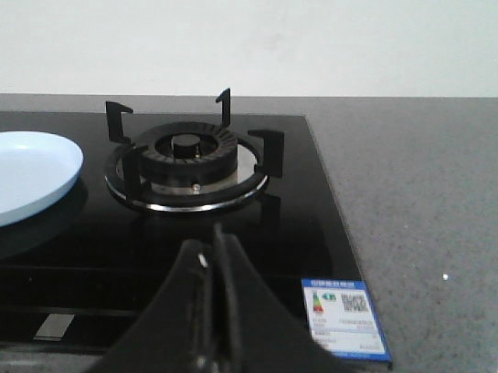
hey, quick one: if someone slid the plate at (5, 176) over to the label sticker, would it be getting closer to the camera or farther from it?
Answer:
Closer
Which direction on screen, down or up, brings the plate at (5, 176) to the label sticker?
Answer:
Down
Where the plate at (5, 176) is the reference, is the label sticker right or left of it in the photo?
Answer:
Right
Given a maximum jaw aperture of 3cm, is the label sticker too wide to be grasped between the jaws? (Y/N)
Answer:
Y
